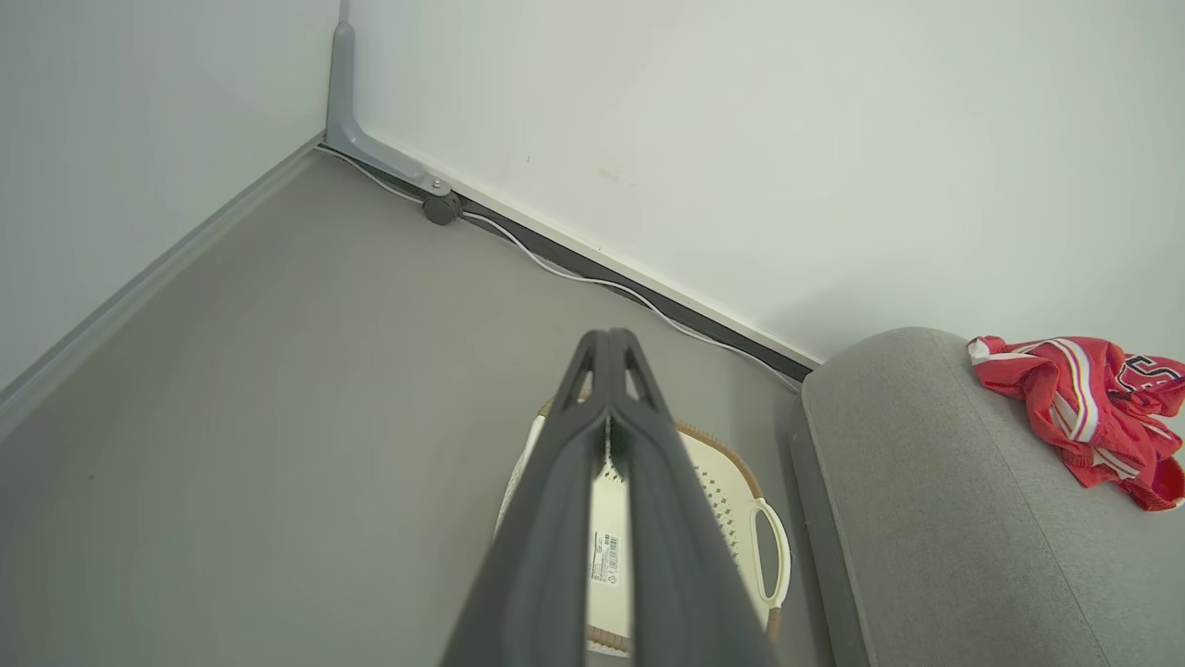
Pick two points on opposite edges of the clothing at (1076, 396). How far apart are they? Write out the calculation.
Real span: about 14.1 cm
Endpoints: (1075, 475), (1077, 337)
Apparent span = sqrt((1077 - 1075)^2 + (475 - 337)^2) = 138 px
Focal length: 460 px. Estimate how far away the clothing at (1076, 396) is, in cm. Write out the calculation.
Distance = focal length * real span / apparent span = 460 * 14.1 / 138 = 47.0 cm
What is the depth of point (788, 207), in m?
0.645
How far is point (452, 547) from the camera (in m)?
0.423
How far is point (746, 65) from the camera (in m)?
0.524
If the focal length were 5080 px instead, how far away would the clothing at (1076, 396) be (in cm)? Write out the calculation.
Distance = focal length * real span / apparent span = 5080 * 14.1 / 138 = 519.0 cm
